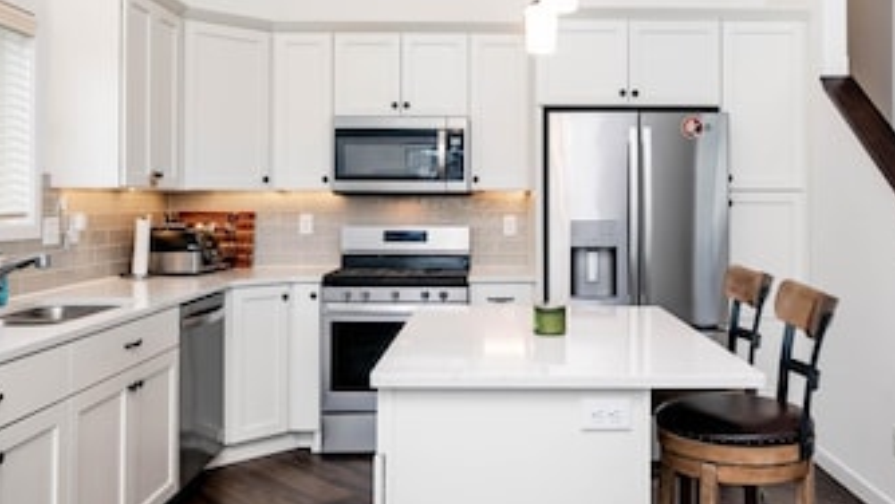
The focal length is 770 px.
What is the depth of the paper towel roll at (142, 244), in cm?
390.4
